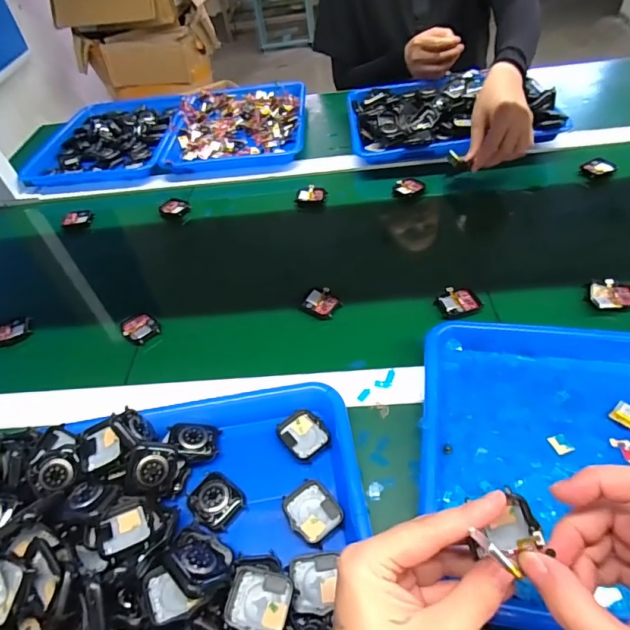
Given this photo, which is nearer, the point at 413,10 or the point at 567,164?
the point at 567,164

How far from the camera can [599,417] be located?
38.1 centimetres

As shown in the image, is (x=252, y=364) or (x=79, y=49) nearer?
(x=252, y=364)

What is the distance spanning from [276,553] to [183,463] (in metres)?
0.109

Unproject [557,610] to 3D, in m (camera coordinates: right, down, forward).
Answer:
(0.115, 0.140, 0.207)

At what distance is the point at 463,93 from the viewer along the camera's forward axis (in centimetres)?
72.0

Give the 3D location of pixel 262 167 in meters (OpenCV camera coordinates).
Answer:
(-0.088, -0.247, 0.730)

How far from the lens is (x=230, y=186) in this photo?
0.704 meters

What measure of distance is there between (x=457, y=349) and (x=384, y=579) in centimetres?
26.4

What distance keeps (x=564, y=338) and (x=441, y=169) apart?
0.347 metres

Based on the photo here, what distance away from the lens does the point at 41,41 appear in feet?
5.570

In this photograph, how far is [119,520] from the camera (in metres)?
0.330

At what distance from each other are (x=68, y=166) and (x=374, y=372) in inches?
26.75

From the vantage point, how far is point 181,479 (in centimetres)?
37.8

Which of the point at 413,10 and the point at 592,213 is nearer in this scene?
the point at 413,10

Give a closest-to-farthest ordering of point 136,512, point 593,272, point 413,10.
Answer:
point 136,512 → point 413,10 → point 593,272

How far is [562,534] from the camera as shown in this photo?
0.750 ft

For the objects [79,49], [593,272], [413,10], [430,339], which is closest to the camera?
[430,339]

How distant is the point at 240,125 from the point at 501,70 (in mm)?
453

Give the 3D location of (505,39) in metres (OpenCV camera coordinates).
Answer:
(0.305, -0.441, 0.698)

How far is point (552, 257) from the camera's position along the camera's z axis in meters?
1.456

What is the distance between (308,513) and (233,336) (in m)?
0.679

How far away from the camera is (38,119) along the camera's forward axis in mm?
1731
